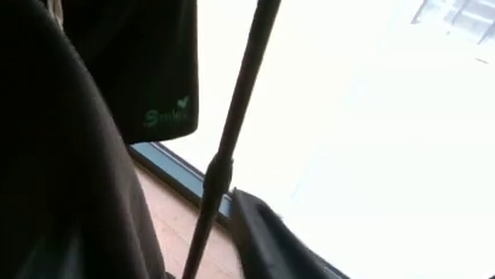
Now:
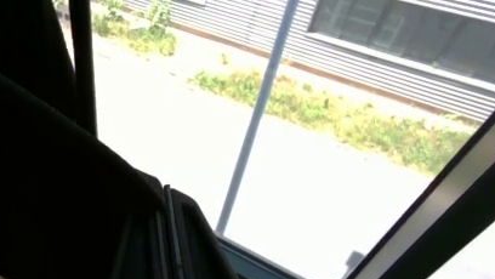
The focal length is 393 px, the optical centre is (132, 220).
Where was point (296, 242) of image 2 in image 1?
[383, 258]
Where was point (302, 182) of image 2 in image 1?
[406, 195]
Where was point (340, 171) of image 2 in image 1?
[457, 190]
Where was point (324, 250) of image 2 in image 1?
[414, 272]
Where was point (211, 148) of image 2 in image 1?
[306, 144]
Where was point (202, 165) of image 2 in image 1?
[291, 160]
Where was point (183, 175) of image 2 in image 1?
[268, 167]
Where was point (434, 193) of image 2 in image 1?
out of view
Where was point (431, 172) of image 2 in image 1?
out of view
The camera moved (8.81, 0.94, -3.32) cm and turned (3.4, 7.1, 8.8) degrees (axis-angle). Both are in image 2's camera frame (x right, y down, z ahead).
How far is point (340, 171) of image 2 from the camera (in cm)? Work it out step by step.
Match in image 1: (457, 190)
Lens distortion: too large to triangulate
Depth by eye ~ 112.6 cm
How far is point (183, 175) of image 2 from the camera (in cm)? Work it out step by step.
Match in image 1: (268, 167)
Lens distortion: small
Corrected for the turn = (268, 167) rotated by (-3.4, -7.1, -8.8) degrees = (207, 176)
Shift in x = 207 - 183 = 24 px
Pixels from centre = 207 - 132 = 75 px
Depth = (focal length * move right - pixels from centre * move ahead) / shift = (393 * 8.81 - 75 * (-3.32)) / 24 = (3462.33 - (-249)) / 24 = 3711.33 / 24 = 154.6 cm
